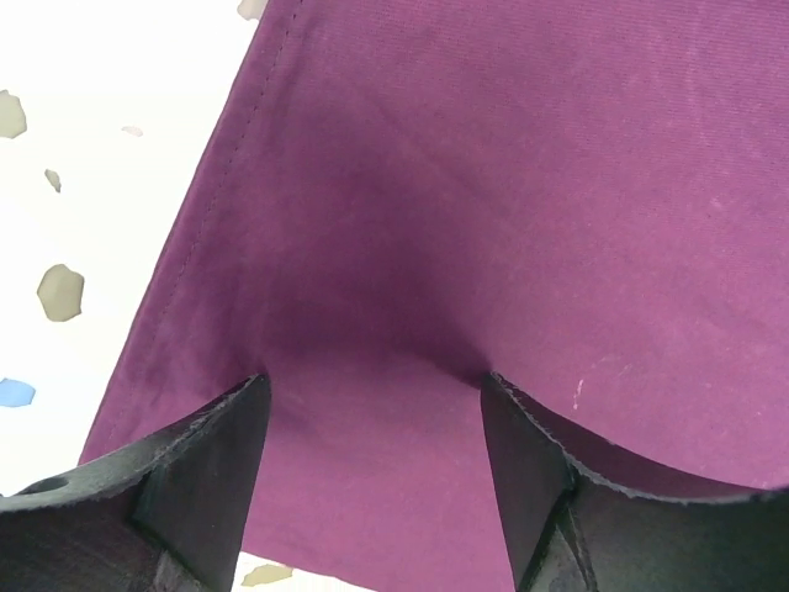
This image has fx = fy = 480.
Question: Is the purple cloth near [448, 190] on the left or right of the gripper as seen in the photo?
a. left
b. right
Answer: b.

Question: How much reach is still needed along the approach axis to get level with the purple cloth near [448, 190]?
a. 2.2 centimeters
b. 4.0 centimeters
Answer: a.

